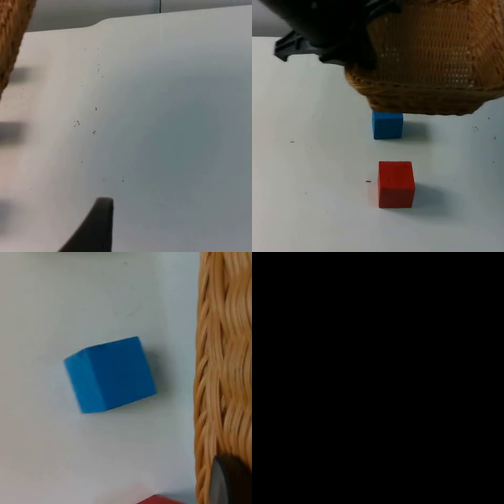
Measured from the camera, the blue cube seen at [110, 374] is 0.255m away.
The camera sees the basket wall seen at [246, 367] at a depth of 0.095m.
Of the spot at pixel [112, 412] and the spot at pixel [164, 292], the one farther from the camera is the spot at pixel [164, 292].
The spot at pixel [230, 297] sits 0.102m from the camera.
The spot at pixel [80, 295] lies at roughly 0.309m from the camera.
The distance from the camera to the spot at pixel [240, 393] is 0.097m.
